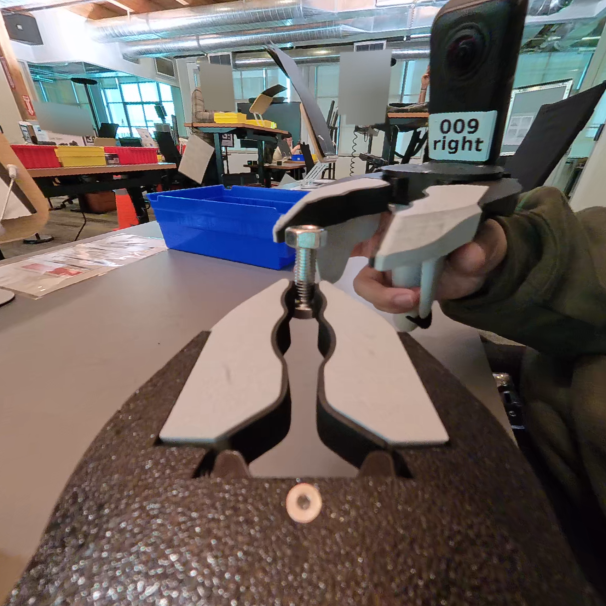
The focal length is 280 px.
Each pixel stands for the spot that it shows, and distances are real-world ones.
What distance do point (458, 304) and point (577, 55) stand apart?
7.191 m

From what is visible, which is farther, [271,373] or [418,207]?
[418,207]

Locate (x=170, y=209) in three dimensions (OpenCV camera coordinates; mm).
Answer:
(-239, -168, 518)

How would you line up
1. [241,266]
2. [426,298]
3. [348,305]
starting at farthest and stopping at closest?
[241,266] → [426,298] → [348,305]

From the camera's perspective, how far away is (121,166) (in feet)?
5.769

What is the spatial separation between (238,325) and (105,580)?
0.065 meters

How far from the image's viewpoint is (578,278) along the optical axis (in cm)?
21.4

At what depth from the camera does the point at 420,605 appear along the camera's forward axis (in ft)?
0.125

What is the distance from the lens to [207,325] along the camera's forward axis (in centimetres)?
32.7

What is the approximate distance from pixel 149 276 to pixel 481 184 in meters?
0.452

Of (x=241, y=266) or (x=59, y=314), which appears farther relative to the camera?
(x=241, y=266)

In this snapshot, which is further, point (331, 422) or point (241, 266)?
point (241, 266)

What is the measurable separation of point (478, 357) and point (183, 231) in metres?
0.506

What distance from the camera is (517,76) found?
4.954 metres

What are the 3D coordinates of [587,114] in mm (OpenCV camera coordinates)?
(829, -547, 831)

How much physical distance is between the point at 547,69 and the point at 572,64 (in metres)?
0.329

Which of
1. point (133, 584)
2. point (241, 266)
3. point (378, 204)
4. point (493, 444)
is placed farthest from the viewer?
point (241, 266)

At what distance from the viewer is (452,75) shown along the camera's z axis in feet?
0.557

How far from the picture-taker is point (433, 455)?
0.195 feet

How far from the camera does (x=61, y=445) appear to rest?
0.193m

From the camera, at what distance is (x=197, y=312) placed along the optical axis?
35.3 cm

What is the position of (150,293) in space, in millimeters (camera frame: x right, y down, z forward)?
(-212, -12, 399)

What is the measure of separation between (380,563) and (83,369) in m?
0.303
